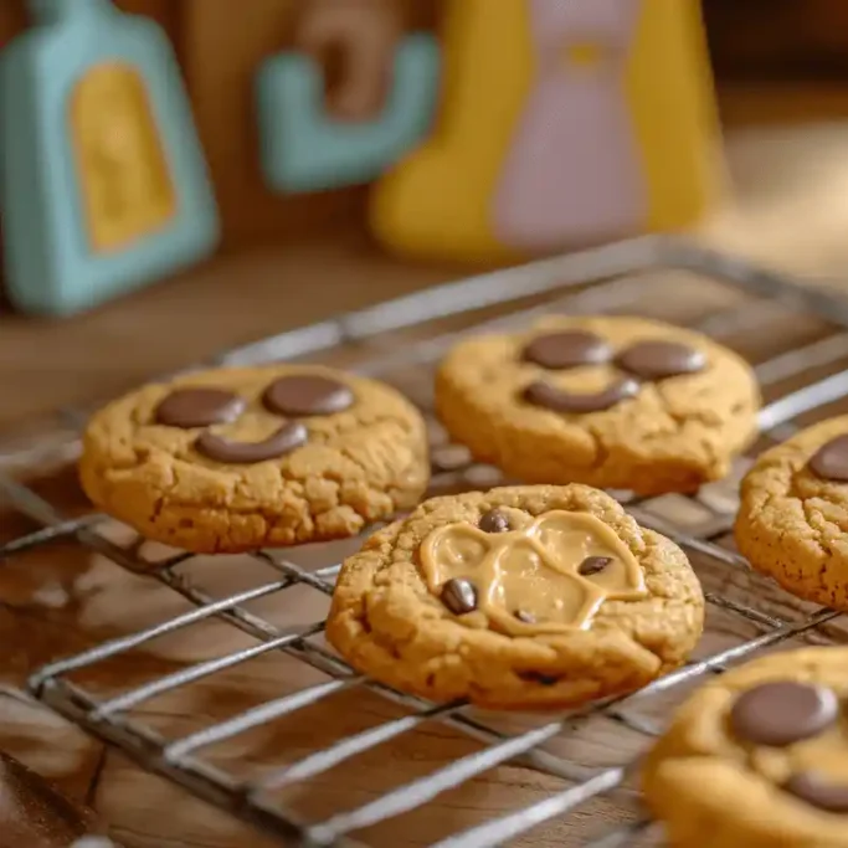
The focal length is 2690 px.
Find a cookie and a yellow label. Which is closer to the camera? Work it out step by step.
Cookie: pixel (518, 600), depth ≈ 55.6 cm
Yellow label: pixel (118, 159), depth ≈ 74.3 cm
Depths: 55.6 < 74.3
Closer: cookie
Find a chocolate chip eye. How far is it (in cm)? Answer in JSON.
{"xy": [782, 713], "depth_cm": 50.9}
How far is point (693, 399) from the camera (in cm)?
64.9
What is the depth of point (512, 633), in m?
0.542
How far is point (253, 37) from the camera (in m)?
0.777
